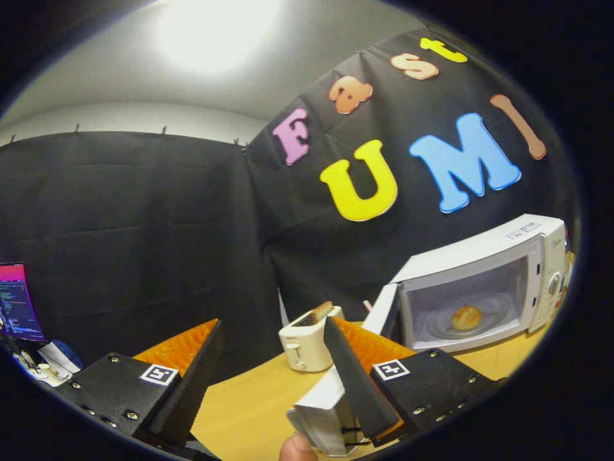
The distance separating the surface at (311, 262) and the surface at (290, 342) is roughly 498 mm.
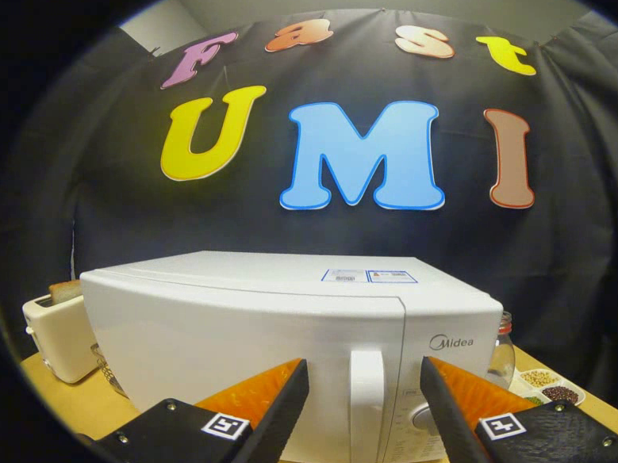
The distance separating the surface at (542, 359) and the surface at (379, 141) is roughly 775 mm.
